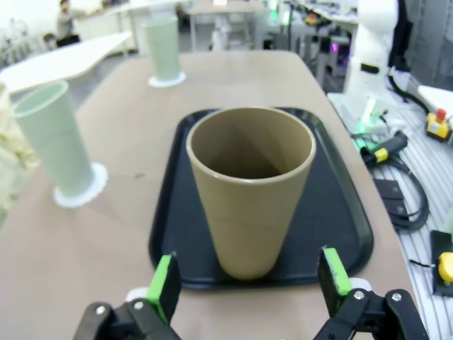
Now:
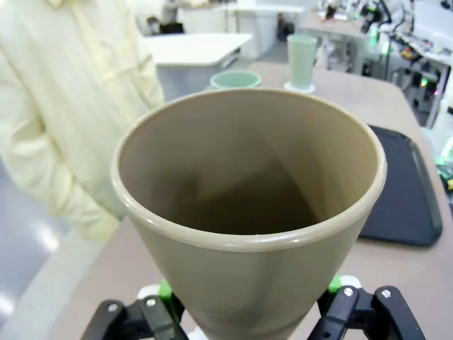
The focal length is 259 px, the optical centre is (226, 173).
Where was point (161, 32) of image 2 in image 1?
[57, 46]
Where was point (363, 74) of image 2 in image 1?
[266, 49]
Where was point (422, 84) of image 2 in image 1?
[333, 49]
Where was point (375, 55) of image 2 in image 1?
[276, 27]
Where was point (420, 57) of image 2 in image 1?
[329, 22]
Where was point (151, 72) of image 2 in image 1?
[4, 104]
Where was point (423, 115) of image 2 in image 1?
[339, 80]
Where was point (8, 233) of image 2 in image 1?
out of view
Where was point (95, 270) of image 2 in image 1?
out of view
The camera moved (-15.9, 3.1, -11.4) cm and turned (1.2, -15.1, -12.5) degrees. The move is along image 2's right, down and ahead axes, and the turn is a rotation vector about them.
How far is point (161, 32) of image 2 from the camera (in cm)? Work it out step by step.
In image 1: (57, 46)
Lens distortion: too large to triangulate
Depth ≈ 351.5 cm
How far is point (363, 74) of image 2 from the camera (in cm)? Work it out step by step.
In image 1: (266, 49)
Lens distortion: too large to triangulate
Depth ≈ 198.7 cm
